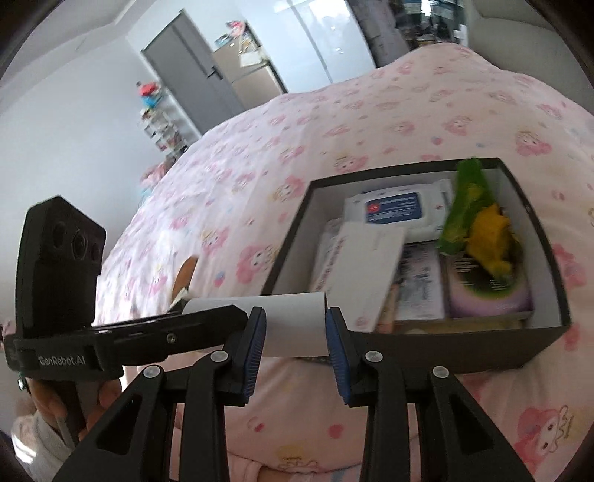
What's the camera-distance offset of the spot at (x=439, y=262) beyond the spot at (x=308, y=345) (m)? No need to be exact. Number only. 0.11
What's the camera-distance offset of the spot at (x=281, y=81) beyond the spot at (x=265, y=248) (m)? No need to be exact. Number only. 1.11
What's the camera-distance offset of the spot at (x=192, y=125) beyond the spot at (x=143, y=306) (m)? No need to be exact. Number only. 2.02
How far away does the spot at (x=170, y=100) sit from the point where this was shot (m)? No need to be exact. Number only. 2.12
